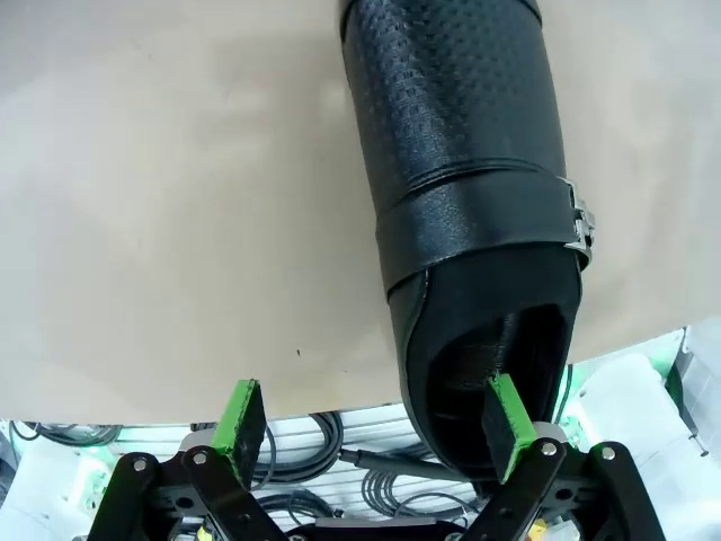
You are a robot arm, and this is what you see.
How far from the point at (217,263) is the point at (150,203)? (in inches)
1.8 inches

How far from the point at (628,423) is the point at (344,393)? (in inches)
14.2 inches

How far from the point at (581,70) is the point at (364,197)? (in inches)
5.1 inches

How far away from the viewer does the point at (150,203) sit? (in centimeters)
18.1 centimeters

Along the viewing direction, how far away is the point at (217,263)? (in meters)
0.198 meters

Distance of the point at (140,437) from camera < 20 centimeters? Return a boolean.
false

